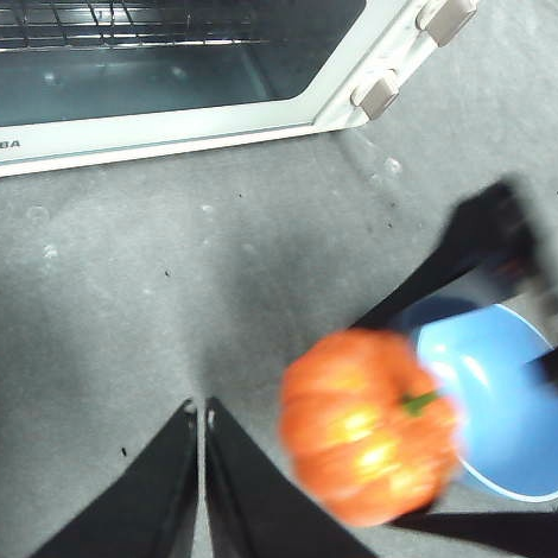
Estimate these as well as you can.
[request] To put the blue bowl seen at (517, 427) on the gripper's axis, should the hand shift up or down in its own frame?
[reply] down
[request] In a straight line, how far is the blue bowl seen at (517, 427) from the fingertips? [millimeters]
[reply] 362 mm
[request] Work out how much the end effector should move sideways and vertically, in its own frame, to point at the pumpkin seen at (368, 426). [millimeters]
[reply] right: 61 mm, down: 49 mm
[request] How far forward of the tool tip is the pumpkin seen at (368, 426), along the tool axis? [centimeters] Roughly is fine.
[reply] 7 cm
